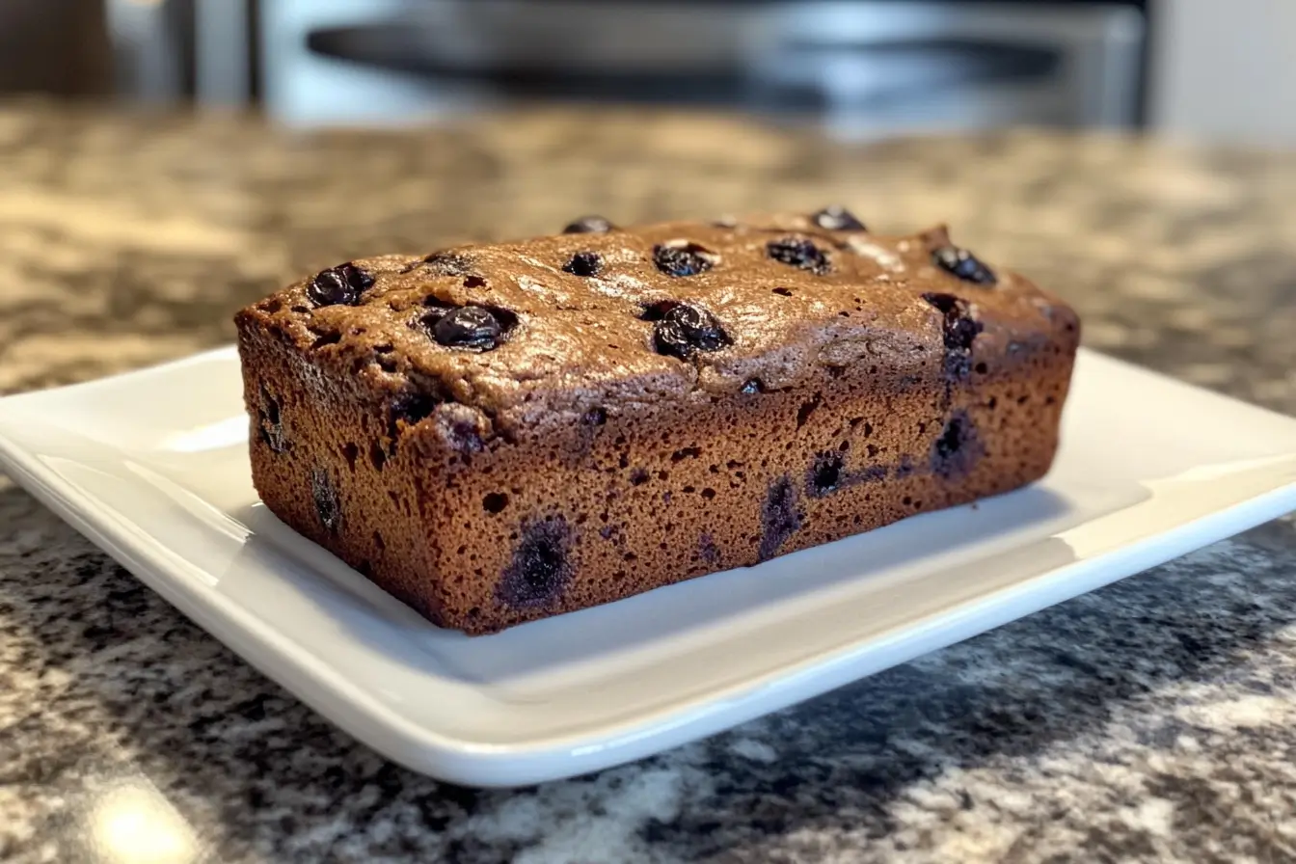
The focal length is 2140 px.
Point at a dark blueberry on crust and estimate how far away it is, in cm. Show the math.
Position in the image: (537, 566)
Opposite edges: (515, 607), (561, 517)
Span in pixels = √((561 − 515)² + (607 − 517)²) = 101 px
True span ≈ 1.7 cm
Distance = focal length × true span / span in pixels = 2140 × 1.7 / 101 = 36.0 cm
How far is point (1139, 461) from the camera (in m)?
0.423
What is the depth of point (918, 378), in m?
0.394
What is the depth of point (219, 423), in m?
0.422
